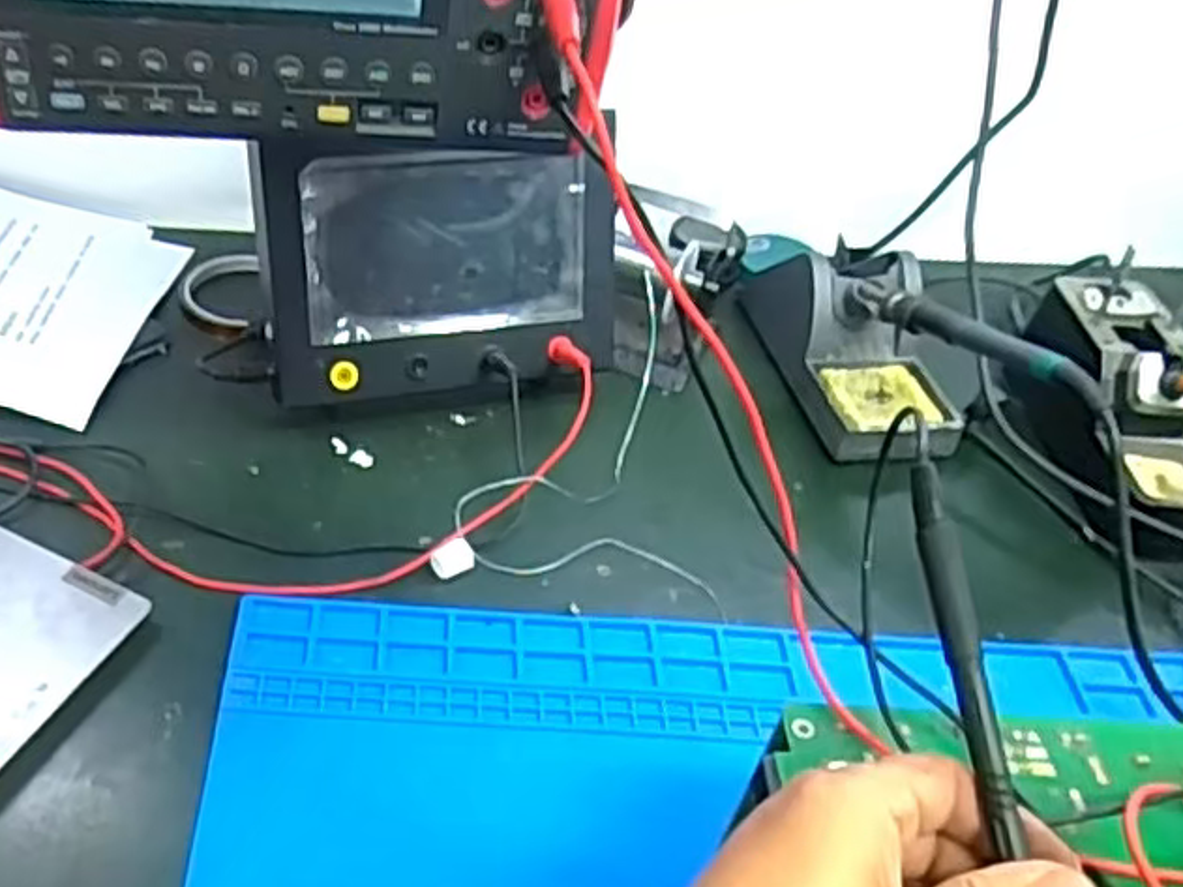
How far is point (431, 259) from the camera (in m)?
0.600
